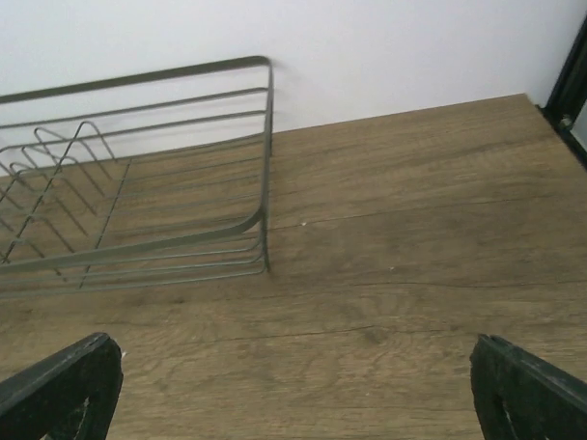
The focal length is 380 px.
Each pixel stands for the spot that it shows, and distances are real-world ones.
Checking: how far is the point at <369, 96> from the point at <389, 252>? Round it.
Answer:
about 9 inches
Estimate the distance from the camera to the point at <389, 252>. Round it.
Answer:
about 15 inches
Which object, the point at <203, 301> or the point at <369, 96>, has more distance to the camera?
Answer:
the point at <369, 96>
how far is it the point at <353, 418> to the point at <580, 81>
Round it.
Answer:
about 18 inches
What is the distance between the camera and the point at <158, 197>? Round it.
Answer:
about 19 inches
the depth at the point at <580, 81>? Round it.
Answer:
about 18 inches
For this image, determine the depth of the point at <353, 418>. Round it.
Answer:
about 11 inches
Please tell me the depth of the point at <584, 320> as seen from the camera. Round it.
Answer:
about 12 inches
